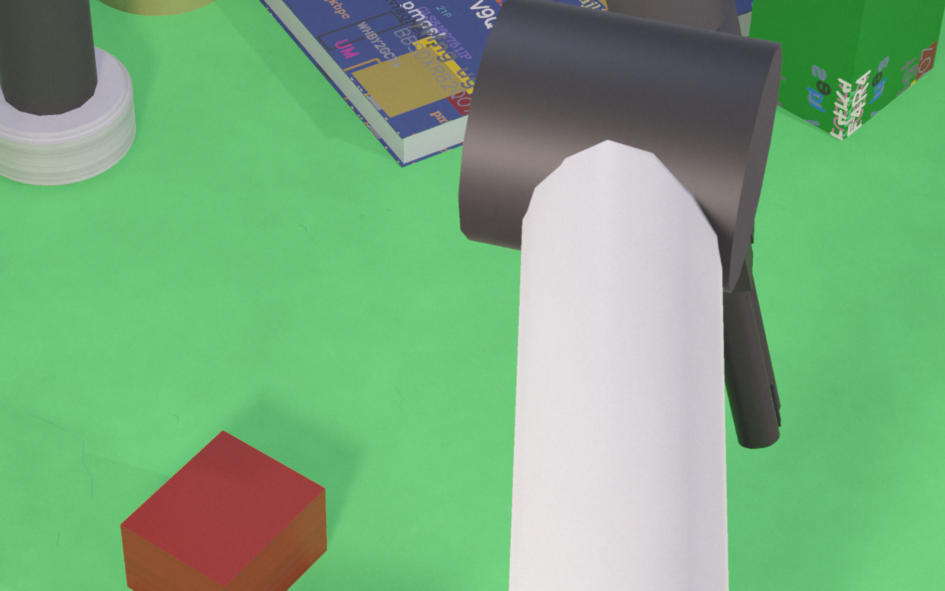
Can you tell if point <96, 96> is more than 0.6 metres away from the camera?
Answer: Yes.
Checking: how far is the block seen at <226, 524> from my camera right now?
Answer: Seen from the camera, the block seen at <226, 524> lies at a depth of 1.08 metres.
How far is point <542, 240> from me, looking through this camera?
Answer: The camera sees point <542, 240> at a depth of 0.61 metres.
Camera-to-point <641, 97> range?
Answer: From the lens, point <641, 97> is about 0.62 metres away.
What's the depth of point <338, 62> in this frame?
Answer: The estimated depth of point <338, 62> from the camera is 1.33 metres.
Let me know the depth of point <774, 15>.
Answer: The camera sees point <774, 15> at a depth of 1.31 metres.
